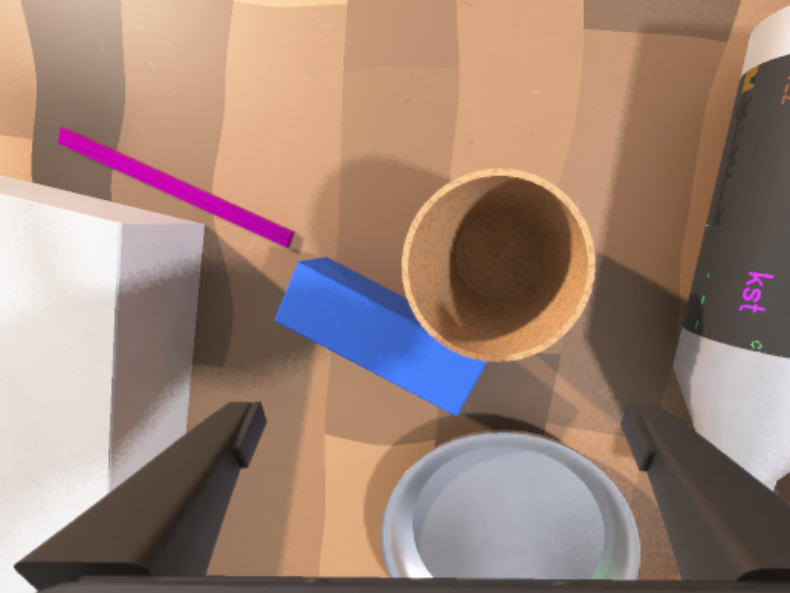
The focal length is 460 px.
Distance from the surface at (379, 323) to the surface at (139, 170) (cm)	14.9 cm
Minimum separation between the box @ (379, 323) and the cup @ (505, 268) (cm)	1.1 cm
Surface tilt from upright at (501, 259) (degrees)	90°
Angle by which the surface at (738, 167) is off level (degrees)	78°
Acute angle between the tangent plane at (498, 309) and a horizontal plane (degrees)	80°
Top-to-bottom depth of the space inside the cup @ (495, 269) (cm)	7.2 cm
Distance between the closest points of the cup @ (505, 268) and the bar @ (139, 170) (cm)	7.8 cm
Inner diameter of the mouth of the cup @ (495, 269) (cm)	5.8 cm
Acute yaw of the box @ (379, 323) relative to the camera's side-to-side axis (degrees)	26°
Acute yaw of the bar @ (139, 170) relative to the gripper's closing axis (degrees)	23°
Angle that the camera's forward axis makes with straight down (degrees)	16°
